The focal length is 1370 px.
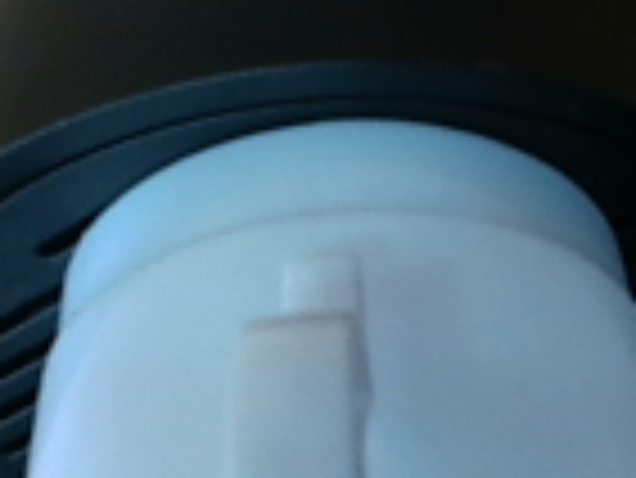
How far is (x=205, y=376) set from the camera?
0.402 feet

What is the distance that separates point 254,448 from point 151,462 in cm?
4.1

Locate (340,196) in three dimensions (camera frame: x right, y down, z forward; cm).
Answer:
(0.2, -0.4, 13.2)

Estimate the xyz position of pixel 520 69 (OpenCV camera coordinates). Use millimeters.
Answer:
(20, -17, 133)

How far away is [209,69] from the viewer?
13.2 centimetres

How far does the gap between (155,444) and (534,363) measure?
34mm

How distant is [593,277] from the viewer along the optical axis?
0.14 metres

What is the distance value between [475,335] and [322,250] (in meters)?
0.02

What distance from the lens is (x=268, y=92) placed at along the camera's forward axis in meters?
0.13

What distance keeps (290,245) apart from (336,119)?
0.60 inches

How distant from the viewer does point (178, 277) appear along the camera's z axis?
13.1 centimetres

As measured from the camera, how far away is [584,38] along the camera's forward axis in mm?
140

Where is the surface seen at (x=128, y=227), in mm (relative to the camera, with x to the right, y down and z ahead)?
(-19, -1, 140)

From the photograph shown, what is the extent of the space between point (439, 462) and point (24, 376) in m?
0.07

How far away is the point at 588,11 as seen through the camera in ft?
0.47

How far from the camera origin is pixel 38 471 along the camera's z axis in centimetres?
13.2

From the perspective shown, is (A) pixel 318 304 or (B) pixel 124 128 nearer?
(A) pixel 318 304

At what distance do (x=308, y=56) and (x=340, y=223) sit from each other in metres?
0.02

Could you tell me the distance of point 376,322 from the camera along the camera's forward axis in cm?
12.3
